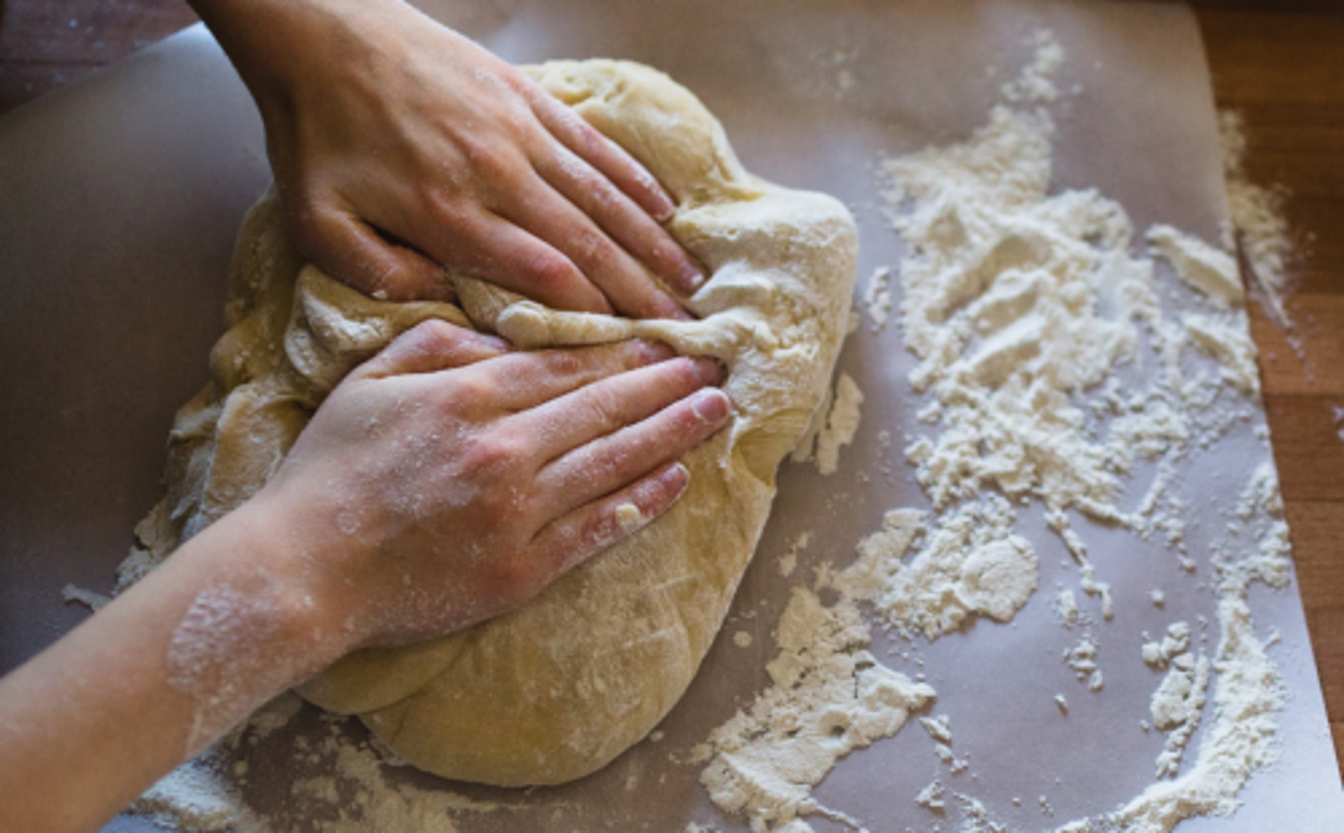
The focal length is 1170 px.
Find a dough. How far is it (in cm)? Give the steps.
Location: (619, 595)
Opposite edges: (318, 702), (786, 192)
Span in pixels = sqrt((786 - 318)^2 + (702 - 192)^2) = 692 px
Physical span: about 27.0 cm
Depth = focal length * physical span / span in pixels = 1170 * 27.0 / 692 = 45.7 cm
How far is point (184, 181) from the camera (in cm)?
55.8
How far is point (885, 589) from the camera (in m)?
0.50
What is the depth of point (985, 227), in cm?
57.2
